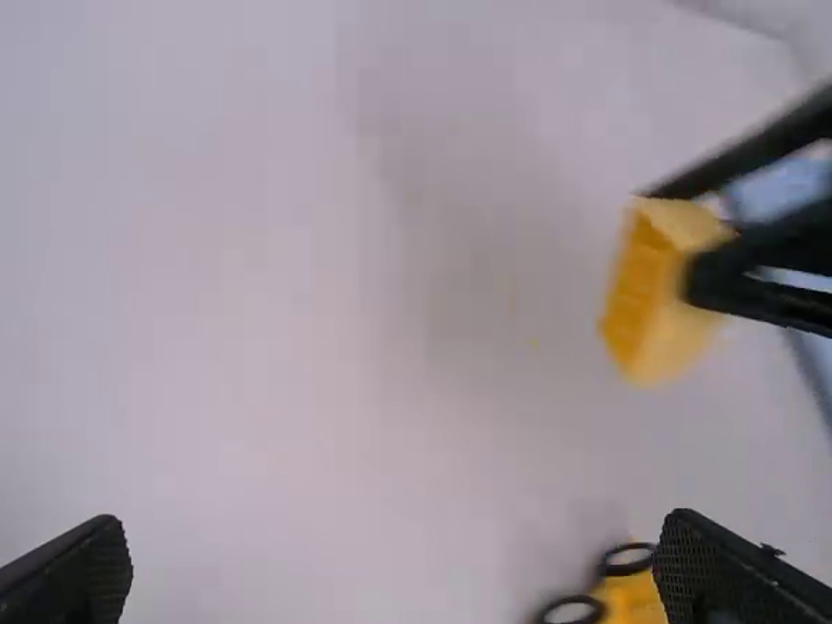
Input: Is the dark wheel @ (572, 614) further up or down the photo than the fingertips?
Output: down
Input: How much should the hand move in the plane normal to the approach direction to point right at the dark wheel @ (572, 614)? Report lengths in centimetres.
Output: right 7.1 centimetres; down 11.9 centimetres
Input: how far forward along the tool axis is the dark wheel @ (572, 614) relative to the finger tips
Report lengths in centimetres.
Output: roughly 7.7 centimetres
